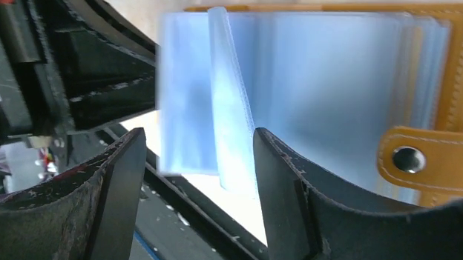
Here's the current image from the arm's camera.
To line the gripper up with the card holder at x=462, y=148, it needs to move 3.4 inches right.
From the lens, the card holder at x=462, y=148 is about 4.1 inches away.
